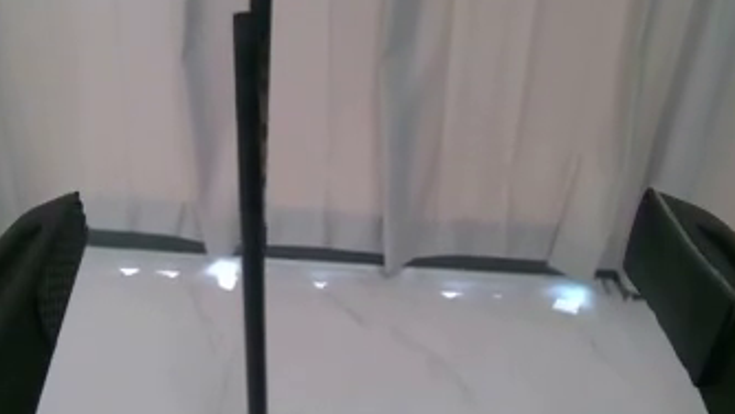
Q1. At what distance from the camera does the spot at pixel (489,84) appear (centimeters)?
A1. Somewhere near 151 centimeters.

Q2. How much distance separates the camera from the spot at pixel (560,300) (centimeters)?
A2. About 159 centimeters.

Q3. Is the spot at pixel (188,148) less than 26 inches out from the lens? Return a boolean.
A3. False

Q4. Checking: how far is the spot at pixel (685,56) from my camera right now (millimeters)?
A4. About 1392 millimeters from the camera.

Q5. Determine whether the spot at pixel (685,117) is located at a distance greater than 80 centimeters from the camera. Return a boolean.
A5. True

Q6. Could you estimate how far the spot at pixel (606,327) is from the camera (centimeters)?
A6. About 152 centimeters.

